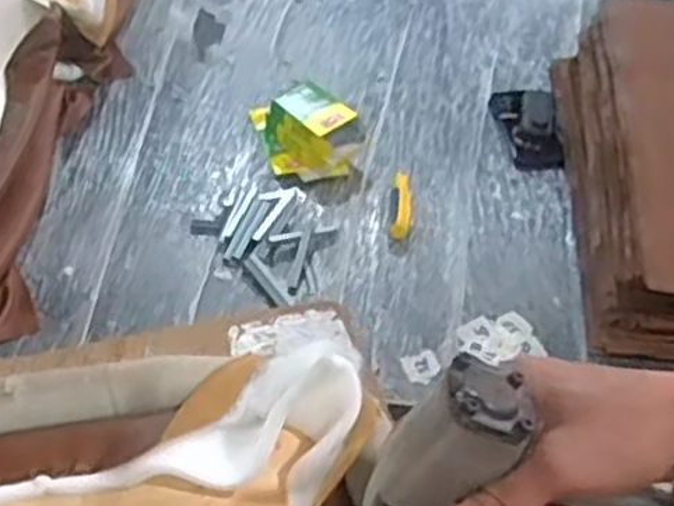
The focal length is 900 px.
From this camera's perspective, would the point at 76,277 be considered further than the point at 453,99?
No

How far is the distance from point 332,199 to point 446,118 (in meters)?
0.27

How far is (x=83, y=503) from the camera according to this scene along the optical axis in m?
0.59

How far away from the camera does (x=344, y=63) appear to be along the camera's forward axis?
4.964 feet

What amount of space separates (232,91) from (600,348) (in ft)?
2.29

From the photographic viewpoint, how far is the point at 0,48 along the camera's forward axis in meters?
1.25

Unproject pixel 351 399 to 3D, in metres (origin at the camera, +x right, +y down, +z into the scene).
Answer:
(0.010, 0.101, 0.613)

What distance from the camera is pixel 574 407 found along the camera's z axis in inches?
17.79

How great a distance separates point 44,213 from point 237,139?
315 mm

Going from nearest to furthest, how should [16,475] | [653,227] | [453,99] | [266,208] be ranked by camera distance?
1. [16,475]
2. [653,227]
3. [266,208]
4. [453,99]

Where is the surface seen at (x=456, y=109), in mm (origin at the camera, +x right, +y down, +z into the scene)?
(186, -224, 1472)

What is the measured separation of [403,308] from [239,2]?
706mm

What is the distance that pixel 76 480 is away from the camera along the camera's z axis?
59.1 cm

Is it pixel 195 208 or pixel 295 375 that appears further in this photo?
pixel 195 208

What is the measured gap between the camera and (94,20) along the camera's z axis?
1.37m

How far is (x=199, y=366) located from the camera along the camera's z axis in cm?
65.6

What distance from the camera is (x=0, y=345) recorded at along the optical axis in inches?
43.14

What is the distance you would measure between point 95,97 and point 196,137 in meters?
0.19

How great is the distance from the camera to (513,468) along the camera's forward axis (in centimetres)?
45.9

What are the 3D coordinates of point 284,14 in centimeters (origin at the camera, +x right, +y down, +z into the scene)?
(-9.4, -40.9, 159.8)

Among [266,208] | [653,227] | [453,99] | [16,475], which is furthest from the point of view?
[453,99]

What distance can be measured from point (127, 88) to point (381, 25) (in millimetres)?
448

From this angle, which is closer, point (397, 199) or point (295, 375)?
point (295, 375)
